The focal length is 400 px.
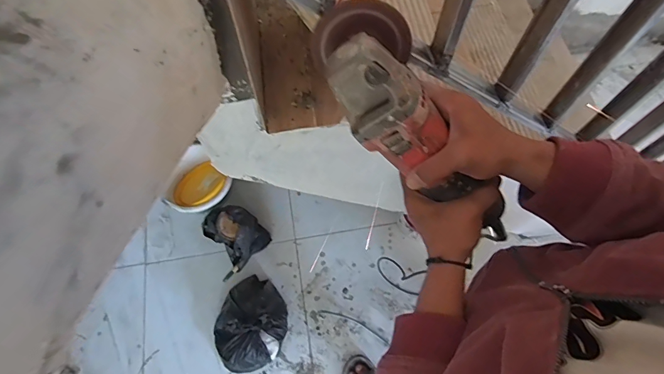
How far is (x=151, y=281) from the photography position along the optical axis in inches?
51.03

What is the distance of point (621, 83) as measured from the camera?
1606 millimetres

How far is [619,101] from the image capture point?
62.3 cm

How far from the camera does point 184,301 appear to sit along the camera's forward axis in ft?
4.159

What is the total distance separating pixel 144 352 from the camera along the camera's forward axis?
121.2 centimetres

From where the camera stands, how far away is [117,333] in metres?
1.232

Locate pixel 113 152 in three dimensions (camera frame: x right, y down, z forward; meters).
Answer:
(-0.080, -0.013, 0.146)

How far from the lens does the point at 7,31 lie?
9.7cm

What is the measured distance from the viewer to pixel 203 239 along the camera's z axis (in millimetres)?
1342

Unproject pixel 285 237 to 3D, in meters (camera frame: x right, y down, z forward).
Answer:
(-0.157, 0.172, 1.352)

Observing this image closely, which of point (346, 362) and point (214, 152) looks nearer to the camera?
point (214, 152)

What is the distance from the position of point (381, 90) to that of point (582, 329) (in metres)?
0.215

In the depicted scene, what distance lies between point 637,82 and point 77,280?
2.400 feet

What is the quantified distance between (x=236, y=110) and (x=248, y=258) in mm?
830

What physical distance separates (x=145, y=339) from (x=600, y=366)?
129.5 cm

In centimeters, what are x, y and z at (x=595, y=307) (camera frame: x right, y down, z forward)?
(17.3, 8.0, 26.2)

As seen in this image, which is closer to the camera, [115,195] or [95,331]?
[115,195]

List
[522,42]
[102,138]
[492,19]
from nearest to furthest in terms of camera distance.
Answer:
[102,138]
[522,42]
[492,19]

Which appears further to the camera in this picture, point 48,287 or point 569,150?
point 569,150

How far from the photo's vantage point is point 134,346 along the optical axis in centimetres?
121.7

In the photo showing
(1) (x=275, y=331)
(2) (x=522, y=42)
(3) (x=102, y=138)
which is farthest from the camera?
(1) (x=275, y=331)

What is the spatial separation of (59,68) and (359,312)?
122.4 cm

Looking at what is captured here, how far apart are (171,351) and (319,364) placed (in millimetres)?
453
